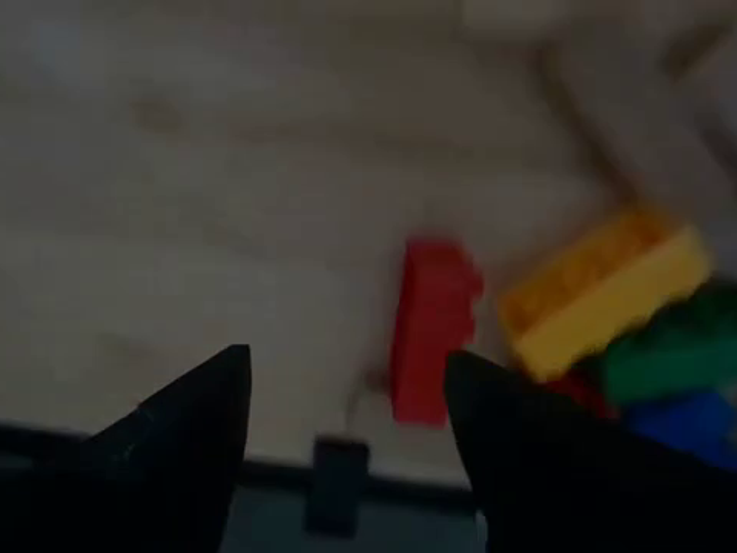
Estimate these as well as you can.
Give me the width of the yellow brick @ column 601, row 292, please. Measure in centimeters. Round it. Tell me briefly.
Answer: The breadth of the yellow brick @ column 601, row 292 is about 4 centimetres.
How much distance lies between the yellow brick @ column 601, row 292 and the red brick @ column 433, row 346, point to point? Measure in centimeters. Round it. Tell me briefly.
Answer: The yellow brick @ column 601, row 292 and the red brick @ column 433, row 346 are 6 centimetres apart.
